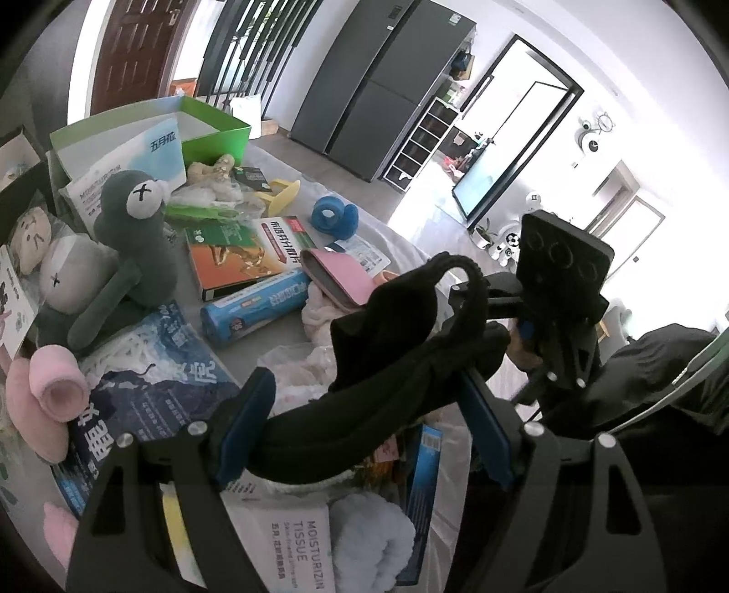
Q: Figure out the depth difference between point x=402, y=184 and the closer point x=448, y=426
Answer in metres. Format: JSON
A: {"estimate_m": 2.188}
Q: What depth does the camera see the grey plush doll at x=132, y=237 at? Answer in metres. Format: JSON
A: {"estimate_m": 0.138}
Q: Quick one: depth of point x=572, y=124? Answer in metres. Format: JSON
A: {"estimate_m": 1.761}
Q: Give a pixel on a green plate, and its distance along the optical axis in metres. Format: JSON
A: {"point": null, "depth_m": null}
